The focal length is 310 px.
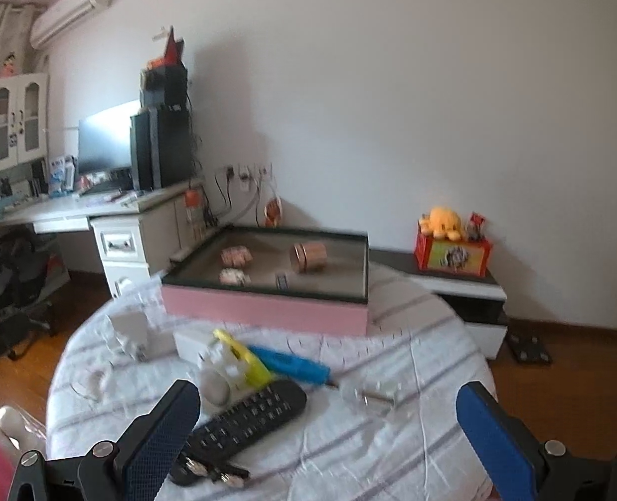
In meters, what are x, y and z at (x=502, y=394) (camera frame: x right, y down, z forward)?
(0.865, 0.610, 1.054)

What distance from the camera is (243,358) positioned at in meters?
0.296

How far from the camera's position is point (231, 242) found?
1.914 ft

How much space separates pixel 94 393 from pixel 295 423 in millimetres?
221

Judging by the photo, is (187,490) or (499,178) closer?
(187,490)

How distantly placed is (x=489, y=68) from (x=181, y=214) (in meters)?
1.571

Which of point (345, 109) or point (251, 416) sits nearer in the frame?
point (251, 416)

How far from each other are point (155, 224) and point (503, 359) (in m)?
1.739

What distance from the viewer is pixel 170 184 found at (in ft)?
4.142

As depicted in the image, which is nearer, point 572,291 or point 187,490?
point 187,490

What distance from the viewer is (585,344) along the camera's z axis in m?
1.313

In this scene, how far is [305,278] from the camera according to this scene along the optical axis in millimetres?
490

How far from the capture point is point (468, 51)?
3.504 feet

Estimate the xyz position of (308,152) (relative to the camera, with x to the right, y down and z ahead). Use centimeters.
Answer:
(-0.5, -45.4, 137.4)

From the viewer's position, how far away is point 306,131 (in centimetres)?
134.1

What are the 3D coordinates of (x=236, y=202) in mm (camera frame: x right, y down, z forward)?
(-359, -243, 1503)

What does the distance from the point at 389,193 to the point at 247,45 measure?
3.310 feet

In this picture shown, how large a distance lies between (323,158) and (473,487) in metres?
1.357

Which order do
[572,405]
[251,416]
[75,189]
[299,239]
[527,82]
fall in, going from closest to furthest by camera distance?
[251,416] → [299,239] → [572,405] → [527,82] → [75,189]

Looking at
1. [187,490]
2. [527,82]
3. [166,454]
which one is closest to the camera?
[166,454]

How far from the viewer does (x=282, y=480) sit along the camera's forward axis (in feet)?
0.600

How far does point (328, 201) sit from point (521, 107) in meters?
1.085

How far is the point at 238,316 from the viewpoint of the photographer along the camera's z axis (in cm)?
37.5
